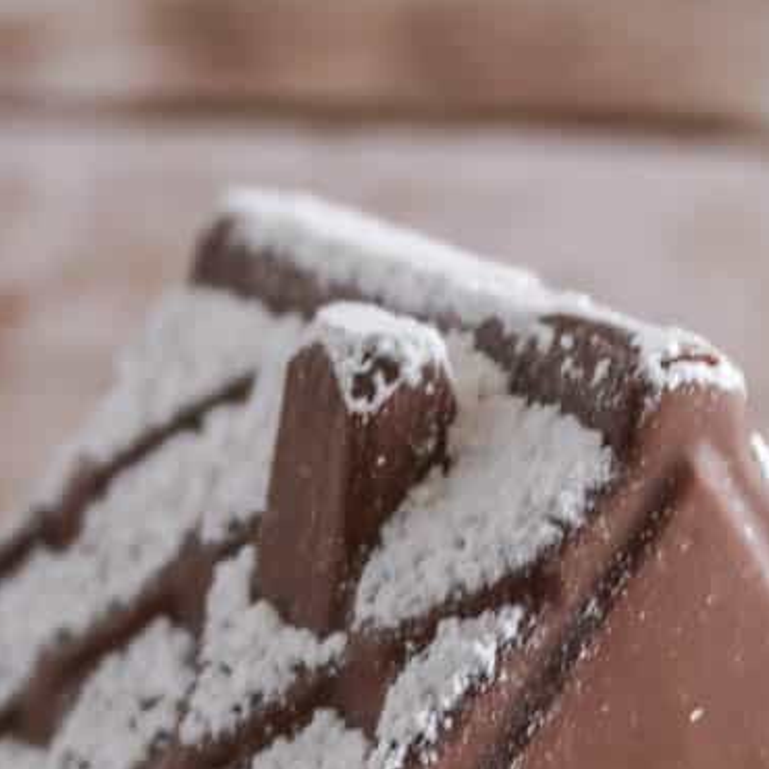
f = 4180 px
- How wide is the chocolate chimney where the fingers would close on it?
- 1.4 centimeters
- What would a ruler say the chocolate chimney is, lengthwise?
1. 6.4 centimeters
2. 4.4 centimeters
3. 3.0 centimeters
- 3.
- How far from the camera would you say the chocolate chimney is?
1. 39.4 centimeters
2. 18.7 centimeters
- 1.
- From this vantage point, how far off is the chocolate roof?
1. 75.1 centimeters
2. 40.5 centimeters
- 2.
